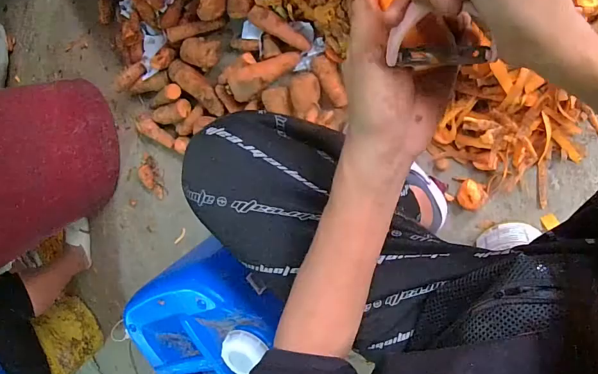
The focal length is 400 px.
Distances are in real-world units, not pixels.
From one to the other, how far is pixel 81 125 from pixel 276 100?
501 mm

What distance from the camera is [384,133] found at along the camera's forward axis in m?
0.232

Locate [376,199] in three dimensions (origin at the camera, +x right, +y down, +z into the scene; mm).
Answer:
(53, 9, 264)

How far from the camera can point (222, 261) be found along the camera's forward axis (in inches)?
19.82

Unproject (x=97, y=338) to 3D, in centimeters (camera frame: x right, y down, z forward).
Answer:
(-77.9, 52.9, 125.4)

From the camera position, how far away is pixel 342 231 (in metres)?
0.271

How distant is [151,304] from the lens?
0.533 m

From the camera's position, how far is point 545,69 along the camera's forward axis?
161 mm

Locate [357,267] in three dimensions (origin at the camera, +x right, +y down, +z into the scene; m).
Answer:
(0.044, 0.061, 0.291)

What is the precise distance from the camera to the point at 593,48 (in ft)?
0.473

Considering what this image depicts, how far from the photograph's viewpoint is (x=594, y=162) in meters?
0.531

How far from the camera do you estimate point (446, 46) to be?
0.210 meters

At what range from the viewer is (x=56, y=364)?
1033 mm
